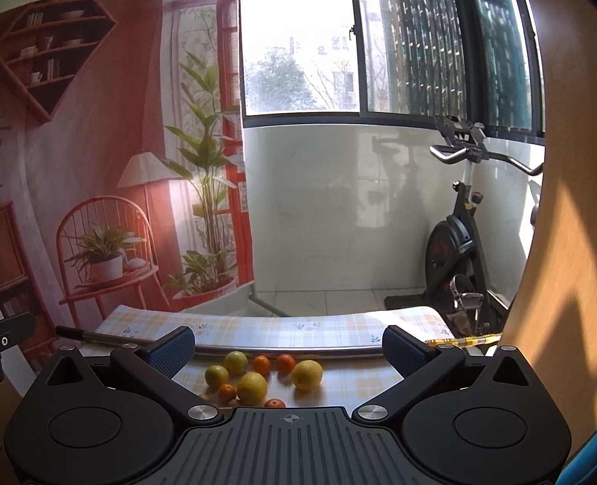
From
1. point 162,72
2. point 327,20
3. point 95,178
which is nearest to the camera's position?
point 95,178

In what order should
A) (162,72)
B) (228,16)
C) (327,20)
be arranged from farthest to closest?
(327,20) → (228,16) → (162,72)

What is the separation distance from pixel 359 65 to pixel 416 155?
24.00 inches

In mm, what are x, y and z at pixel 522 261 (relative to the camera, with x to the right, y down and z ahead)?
(1016, 67, 1022)

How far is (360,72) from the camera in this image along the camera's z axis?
1.440 meters

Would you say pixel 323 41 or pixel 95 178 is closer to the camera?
pixel 95 178

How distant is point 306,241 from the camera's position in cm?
166.7

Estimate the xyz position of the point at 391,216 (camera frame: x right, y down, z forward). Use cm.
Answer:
(53.6, -15.3, 160.4)

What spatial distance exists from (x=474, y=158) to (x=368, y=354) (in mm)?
944

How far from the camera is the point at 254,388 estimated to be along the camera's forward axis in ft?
1.477

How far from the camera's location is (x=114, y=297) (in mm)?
1009

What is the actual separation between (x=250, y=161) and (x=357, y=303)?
0.999m

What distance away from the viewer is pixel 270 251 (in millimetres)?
1681

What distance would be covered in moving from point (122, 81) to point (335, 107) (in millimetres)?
1134

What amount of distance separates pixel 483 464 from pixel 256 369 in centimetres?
55.0

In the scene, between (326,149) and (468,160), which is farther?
(326,149)

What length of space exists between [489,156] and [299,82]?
3.554ft

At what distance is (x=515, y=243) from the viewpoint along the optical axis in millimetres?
1074

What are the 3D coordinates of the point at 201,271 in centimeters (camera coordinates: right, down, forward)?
(-44.8, 13.0, 129.3)

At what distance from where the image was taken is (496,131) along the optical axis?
129.2 centimetres

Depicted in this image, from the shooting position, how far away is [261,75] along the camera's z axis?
1.474 metres

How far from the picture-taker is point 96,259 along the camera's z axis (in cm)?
93.2
